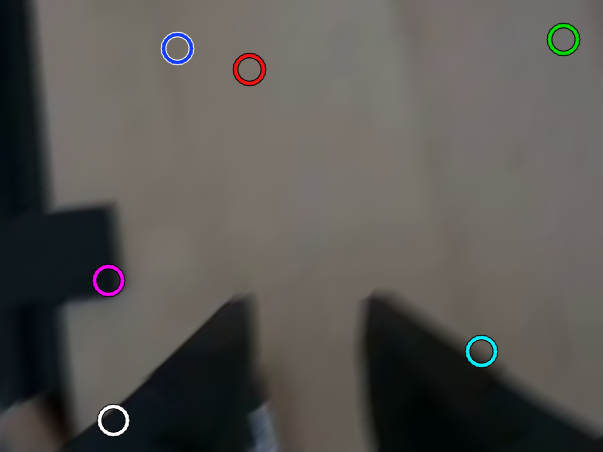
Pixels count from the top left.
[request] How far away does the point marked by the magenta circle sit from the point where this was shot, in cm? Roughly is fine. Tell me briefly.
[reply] The camera is 16 cm from the point marked by the magenta circle.
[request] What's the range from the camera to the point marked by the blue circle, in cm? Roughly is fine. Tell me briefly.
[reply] 17 cm.
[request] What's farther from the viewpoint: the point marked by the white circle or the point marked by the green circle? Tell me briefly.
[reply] The point marked by the green circle, by depth.
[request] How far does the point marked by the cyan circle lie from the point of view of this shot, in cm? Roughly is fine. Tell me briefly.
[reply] It's about 16 cm away.
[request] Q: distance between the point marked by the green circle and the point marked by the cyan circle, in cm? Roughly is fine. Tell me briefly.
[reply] They're about 8 cm apart.
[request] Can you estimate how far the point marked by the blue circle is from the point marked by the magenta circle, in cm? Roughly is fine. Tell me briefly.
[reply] Best guess: 7 cm.
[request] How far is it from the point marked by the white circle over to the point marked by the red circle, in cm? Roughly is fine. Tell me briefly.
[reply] 12 cm or so.
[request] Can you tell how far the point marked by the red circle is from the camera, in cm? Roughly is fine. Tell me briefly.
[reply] It's about 17 cm away.
